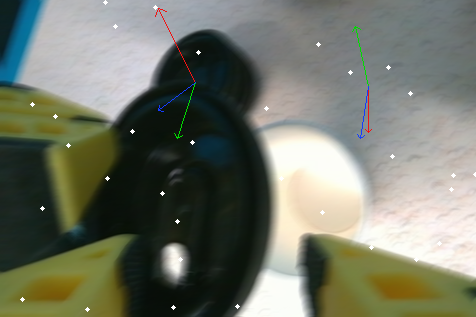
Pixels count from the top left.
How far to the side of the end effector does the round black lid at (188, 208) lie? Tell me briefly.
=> Around 0.5 inches to the left.
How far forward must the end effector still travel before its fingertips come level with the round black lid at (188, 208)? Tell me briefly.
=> Looks like 1.5 inches.
